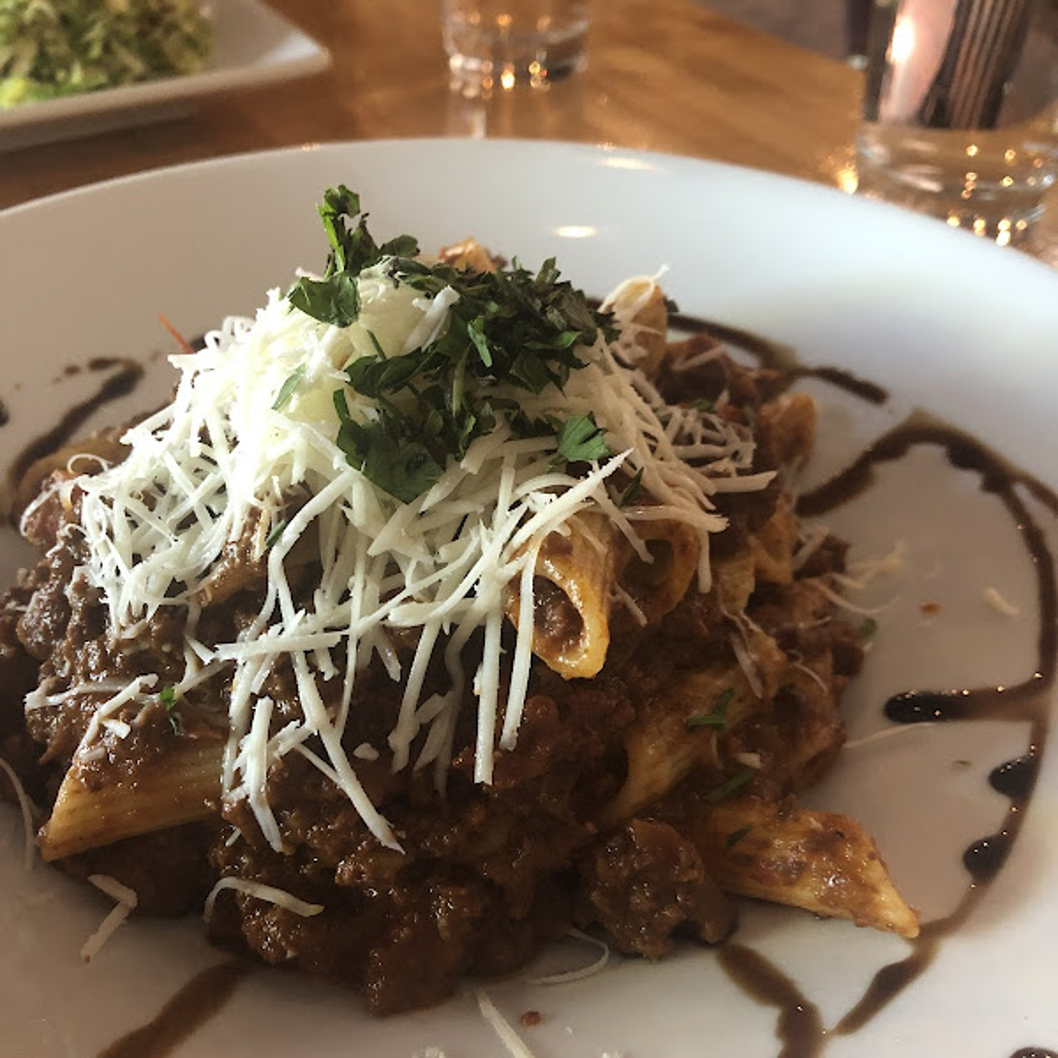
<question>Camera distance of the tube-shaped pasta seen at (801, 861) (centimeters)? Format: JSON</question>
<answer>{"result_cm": 26.6}</answer>
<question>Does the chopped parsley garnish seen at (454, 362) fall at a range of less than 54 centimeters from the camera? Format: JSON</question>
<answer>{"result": true}</answer>
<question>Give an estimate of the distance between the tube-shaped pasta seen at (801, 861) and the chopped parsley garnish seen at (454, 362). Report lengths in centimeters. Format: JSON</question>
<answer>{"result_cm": 9.6}</answer>
